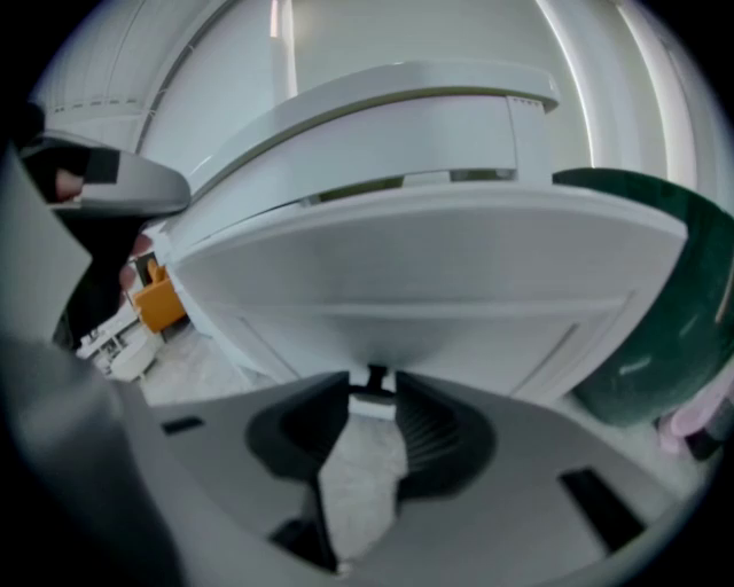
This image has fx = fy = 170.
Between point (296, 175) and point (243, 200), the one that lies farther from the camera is point (243, 200).
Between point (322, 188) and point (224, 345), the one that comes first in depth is point (322, 188).
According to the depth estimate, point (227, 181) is twenty-four centimetres from the camera.
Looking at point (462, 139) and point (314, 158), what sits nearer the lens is point (462, 139).
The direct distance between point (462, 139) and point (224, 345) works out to eighty-nine centimetres.
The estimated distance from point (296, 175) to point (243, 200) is thirteen centimetres.
